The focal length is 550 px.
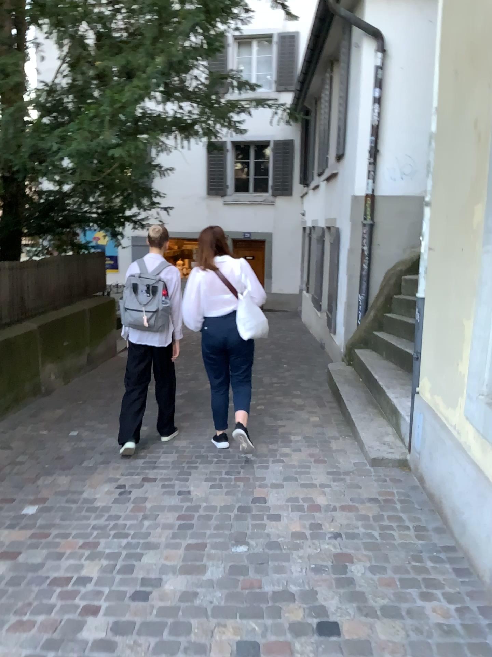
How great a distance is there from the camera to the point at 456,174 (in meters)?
2.94

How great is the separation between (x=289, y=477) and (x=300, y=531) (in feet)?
2.33

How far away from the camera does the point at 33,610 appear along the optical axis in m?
2.29

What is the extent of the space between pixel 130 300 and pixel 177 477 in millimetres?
1295

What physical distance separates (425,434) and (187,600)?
166 cm

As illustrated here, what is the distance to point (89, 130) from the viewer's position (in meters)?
3.82

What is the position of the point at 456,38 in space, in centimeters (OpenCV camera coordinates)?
(106, -142, 274)

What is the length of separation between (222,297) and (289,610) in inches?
85.3

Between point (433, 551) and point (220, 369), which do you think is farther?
point (220, 369)

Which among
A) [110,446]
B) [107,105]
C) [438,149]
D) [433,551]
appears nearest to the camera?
[433,551]

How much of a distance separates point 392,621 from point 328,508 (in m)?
0.96

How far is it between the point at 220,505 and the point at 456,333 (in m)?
1.65

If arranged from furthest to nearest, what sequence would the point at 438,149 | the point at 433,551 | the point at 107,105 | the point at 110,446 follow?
1. the point at 110,446
2. the point at 107,105
3. the point at 438,149
4. the point at 433,551

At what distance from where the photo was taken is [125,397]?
13.5 ft

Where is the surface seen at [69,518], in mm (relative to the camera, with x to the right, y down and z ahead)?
(-991, 1109, 3074)

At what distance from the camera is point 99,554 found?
2691 millimetres

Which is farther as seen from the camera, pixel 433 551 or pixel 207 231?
pixel 207 231

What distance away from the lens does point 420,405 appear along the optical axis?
3.21 m

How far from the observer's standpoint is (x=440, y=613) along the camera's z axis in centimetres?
217

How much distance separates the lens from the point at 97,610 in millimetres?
2268

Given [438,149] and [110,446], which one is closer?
[438,149]

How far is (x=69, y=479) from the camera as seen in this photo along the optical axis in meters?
3.62

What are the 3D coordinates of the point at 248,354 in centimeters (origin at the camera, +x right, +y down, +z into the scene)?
(3, 24, 405)
